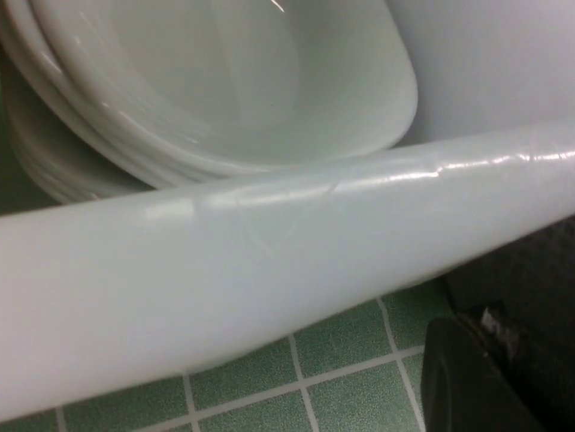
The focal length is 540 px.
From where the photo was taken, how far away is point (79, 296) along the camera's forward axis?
8.5 centimetres

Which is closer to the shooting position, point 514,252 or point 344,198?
point 344,198

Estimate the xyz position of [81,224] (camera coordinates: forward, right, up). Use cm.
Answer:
(8.8, -3.4, -0.1)

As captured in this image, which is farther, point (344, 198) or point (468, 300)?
point (468, 300)

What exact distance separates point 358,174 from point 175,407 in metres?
0.150

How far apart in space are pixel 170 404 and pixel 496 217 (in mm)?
153

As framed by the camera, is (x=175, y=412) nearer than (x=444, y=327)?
No

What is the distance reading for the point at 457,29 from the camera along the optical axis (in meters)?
0.202

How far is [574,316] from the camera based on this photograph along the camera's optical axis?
0.950ft

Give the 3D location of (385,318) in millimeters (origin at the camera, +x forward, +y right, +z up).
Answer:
(261, 47, -49)

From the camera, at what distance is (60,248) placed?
0.281 ft

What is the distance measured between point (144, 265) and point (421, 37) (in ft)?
0.551

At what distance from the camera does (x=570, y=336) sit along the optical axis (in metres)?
0.284

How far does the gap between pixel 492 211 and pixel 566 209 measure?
31mm

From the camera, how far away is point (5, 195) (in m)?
0.225

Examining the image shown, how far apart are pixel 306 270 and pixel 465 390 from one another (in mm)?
33

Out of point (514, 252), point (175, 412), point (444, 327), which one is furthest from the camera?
point (514, 252)

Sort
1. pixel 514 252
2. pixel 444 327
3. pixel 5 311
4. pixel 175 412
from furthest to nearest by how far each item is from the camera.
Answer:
pixel 514 252 → pixel 175 412 → pixel 444 327 → pixel 5 311

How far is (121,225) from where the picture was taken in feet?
0.293

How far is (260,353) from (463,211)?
0.469 ft

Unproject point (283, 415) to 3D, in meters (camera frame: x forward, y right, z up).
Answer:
(0.229, -0.002, -0.085)

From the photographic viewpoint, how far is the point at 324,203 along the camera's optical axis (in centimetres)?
10.3

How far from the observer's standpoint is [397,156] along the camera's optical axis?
115 mm
